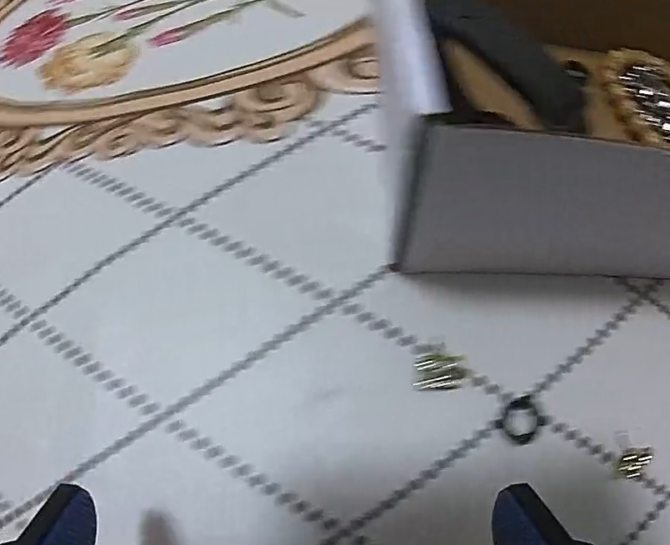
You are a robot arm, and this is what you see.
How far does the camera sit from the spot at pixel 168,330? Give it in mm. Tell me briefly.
Along the camera's viewing axis, the spot at pixel 168,330 is 153 millimetres out.
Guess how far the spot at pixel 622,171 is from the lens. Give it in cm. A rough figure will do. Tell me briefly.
From the viewpoint of this photo, the spot at pixel 622,171 is 10 centimetres away.
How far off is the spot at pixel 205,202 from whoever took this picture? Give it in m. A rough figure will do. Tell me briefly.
Looking through the camera, the spot at pixel 205,202 is about 0.17 metres away.
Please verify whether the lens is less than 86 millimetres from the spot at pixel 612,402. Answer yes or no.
no
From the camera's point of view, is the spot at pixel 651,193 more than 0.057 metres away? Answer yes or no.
yes
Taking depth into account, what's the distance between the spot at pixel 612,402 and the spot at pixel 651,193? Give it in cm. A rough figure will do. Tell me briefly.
The distance from the spot at pixel 612,402 to the spot at pixel 651,193 is 7 centimetres.
